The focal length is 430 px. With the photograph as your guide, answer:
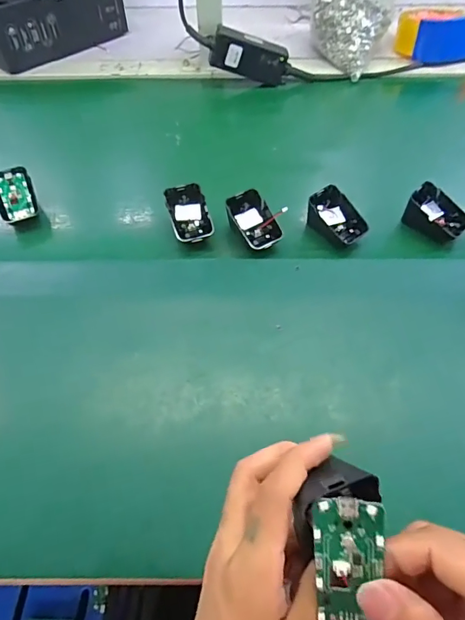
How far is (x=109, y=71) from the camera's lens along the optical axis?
2.361 ft

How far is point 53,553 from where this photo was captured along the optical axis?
31.8 centimetres

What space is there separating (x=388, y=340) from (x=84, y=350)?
0.953ft

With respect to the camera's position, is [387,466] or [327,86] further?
[327,86]

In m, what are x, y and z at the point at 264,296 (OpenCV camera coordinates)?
(0.033, -0.014, 0.443)

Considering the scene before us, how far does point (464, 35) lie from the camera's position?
69.9 cm

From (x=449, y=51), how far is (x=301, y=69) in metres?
0.252

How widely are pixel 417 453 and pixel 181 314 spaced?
251 mm

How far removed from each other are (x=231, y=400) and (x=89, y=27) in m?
0.726

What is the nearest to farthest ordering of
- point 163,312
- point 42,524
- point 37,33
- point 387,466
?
point 42,524
point 387,466
point 163,312
point 37,33

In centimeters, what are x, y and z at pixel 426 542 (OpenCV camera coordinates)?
(8.4, 10.1, 18.7)

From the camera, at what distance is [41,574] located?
1.029 ft

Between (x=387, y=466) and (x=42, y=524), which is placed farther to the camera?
(x=387, y=466)

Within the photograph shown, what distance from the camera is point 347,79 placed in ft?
2.309

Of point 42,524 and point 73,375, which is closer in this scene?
point 42,524

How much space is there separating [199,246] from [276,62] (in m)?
0.366

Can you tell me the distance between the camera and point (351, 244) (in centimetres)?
48.2

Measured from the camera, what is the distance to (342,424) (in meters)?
0.377

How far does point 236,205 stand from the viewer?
1.567 feet

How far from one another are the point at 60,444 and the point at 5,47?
647mm

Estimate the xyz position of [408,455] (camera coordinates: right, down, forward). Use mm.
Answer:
(152, 126, 372)

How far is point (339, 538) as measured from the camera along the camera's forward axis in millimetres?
200

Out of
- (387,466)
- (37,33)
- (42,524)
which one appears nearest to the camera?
(42,524)
